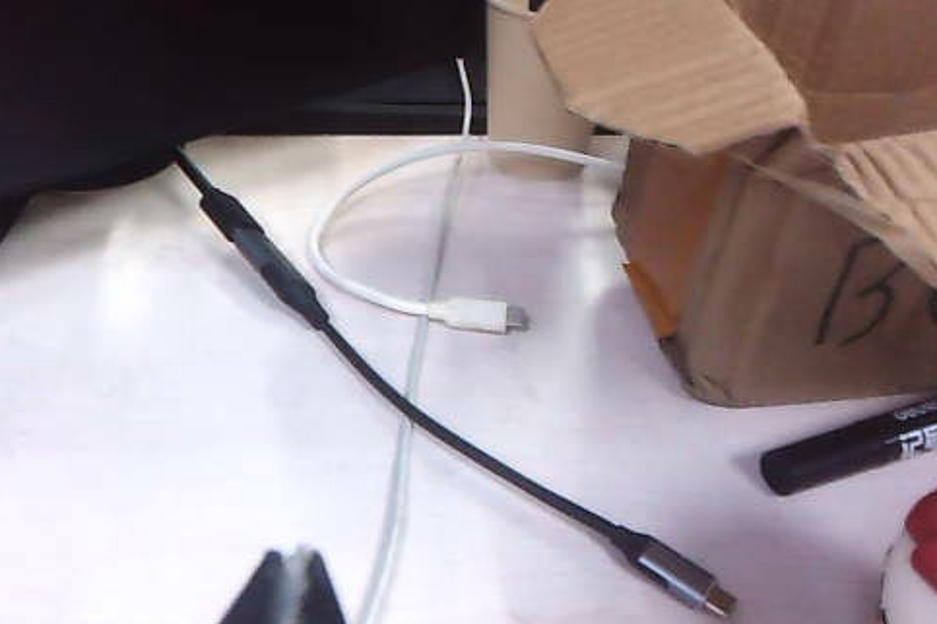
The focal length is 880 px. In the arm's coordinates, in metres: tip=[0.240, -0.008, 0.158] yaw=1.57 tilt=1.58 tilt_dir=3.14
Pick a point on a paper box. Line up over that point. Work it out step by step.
Paper box: at (705, 66)
Spot straight below the gripper: below the image
Offset right in the image ≈ 0.100 m
Offset up in the image ≈ 0.178 m
Image right, in the arm's axes = (cos(yaw), sin(yaw)) = (cos(1.57), sin(1.57)) = (0.001, 1.000)
Image up, in the arm's axes = (-sin(yaw), cos(yaw)) = (-1.000, 0.001)
Move = offset right · image right + offset up · image up = 0.100 · (0.001, 1.000) + 0.178 · (-1.000, 0.001) = (-0.178, 0.100) m
Target = tip + move = (0.240, -0.008) + (-0.178, 0.100) = (0.062, 0.092) m
Distance to move = √((-0.178)² + 0.100²) = 0.204 m
Already lined up (within 0.02 m)? 0.204 ≥ 0.02, so no
